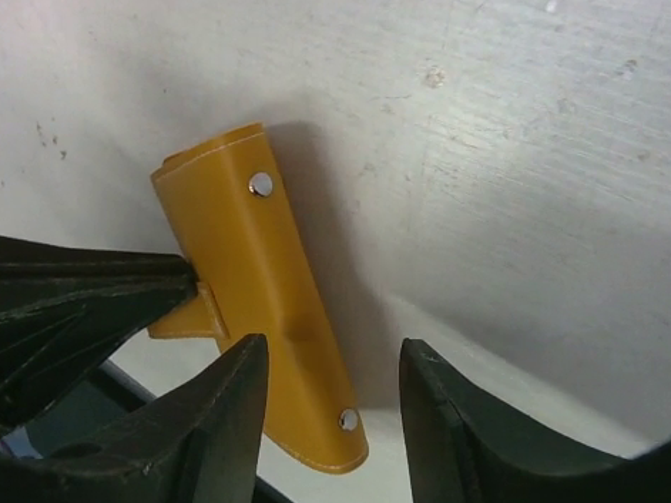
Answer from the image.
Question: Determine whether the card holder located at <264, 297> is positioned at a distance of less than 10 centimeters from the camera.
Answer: No

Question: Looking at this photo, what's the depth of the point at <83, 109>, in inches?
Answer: I'd estimate 9.1 inches.

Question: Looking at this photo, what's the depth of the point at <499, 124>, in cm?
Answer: Around 13.1 centimeters.

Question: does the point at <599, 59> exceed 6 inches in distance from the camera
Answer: No

